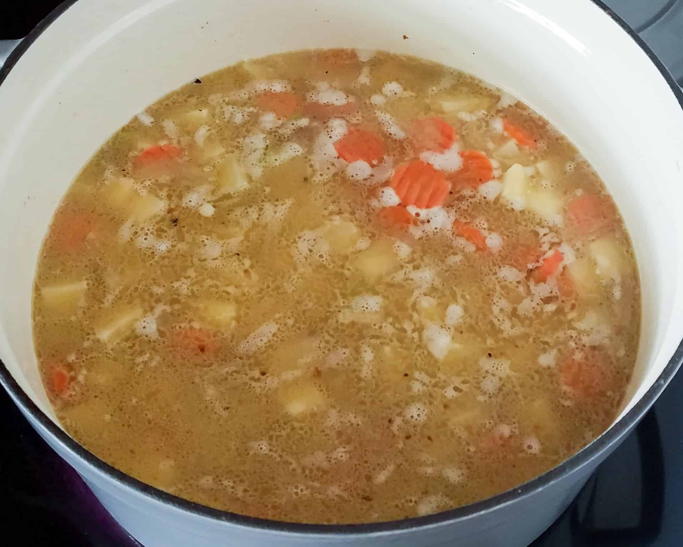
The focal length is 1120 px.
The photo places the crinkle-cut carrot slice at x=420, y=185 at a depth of 43.6 cm.
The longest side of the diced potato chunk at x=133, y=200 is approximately 2.3 cm.
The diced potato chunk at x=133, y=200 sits 43.0 cm from the camera.
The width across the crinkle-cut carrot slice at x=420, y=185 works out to 2.2 cm.
